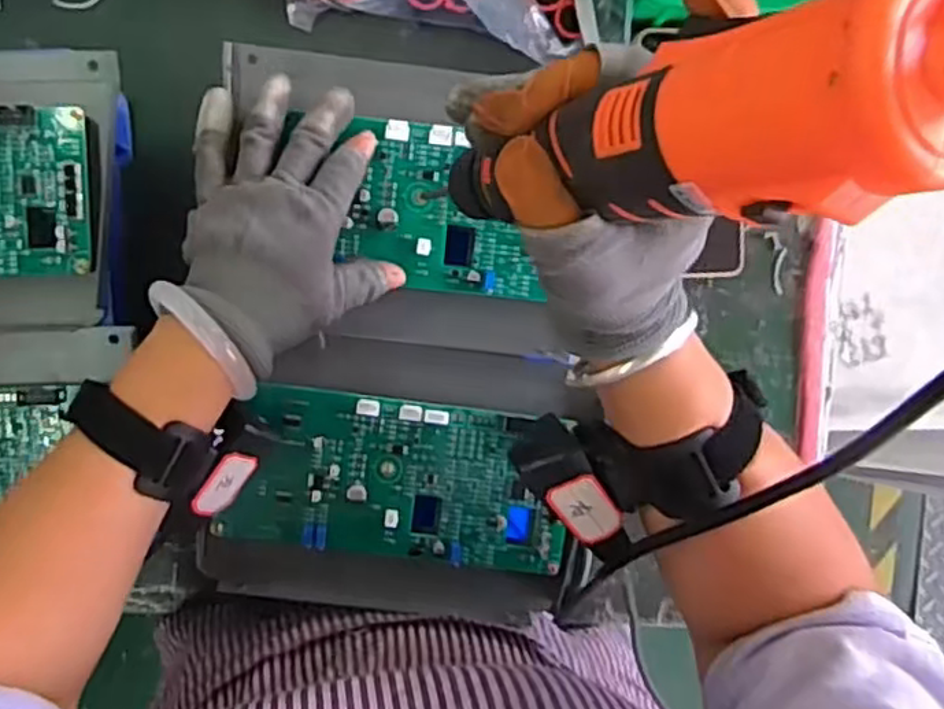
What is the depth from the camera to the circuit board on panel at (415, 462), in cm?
46.8
